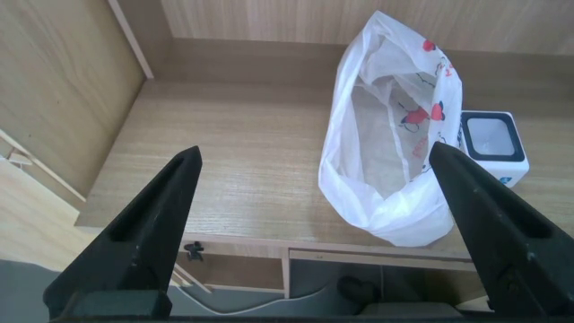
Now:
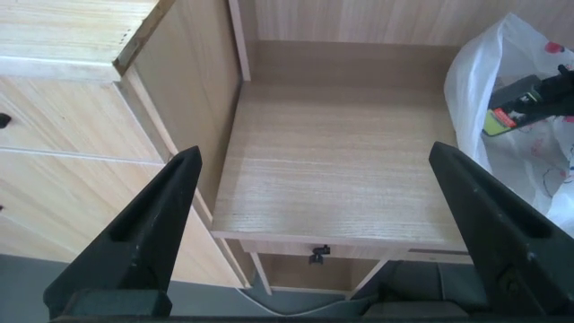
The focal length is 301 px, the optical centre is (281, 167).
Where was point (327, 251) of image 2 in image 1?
[200, 248]
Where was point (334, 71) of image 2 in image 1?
[239, 69]
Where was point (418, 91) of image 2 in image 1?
[318, 90]
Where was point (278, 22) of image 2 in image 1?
[188, 21]
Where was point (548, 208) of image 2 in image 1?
[385, 205]
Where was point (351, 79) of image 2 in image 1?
[254, 77]
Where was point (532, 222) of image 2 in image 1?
on the gripper
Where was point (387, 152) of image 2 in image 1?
[270, 150]
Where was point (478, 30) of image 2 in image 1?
hidden
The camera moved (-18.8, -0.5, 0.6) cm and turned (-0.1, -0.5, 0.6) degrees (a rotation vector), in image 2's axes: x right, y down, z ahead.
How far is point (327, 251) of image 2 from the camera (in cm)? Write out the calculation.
In image 1: (200, 248)
Lens distortion: small
Without the rotation = (200, 248) rotated by (0.1, 0.5, -0.6) degrees = (204, 248)
Parallax in x = 204 - 327 = -123 px
Pixels from centre = 204 - 281 = -77 px
Depth = (focal length * move right - pixels from centre * move ahead) / parallax = (301 * (-18.8) - (-77) * 0.6) / (-123) = (-5658.8 - (-46.2)) / (-123) = -5612.6 / (-123) = 45.6 cm
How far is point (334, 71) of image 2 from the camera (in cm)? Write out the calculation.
In image 1: (239, 69)
Lens distortion: small
Without the rotation = (239, 69) rotated by (0.1, 0.5, -0.6) degrees = (241, 69)
Parallax in x = 241 - 334 = -93 px
Pixels from centre = 241 - 281 = -40 px
Depth = (focal length * move right - pixels from centre * move ahead) / parallax = (301 * (-18.8) - (-40) * 0.6) / (-93) = (-5658.8 - (-24)) / (-93) = -5634.8 / (-93) = 60.6 cm
